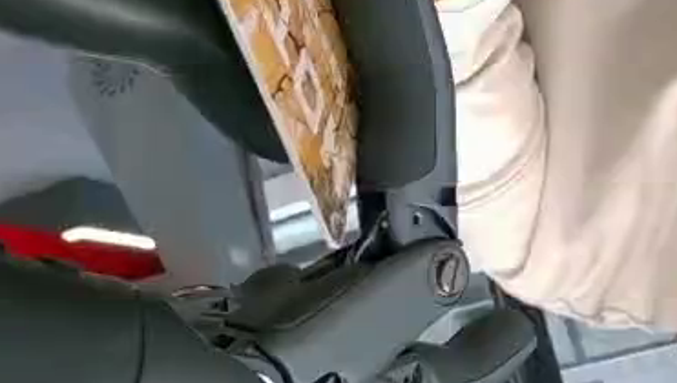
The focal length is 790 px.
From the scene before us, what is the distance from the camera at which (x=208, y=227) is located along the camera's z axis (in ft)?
4.103

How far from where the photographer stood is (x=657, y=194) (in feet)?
1.825

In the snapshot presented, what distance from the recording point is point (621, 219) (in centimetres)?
56.4

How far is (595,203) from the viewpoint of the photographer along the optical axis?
564mm

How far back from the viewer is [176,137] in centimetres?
129.5

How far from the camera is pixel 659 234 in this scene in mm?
562

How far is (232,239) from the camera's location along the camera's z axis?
1.286m

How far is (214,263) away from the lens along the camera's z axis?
1.216 meters

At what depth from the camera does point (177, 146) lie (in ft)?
4.226
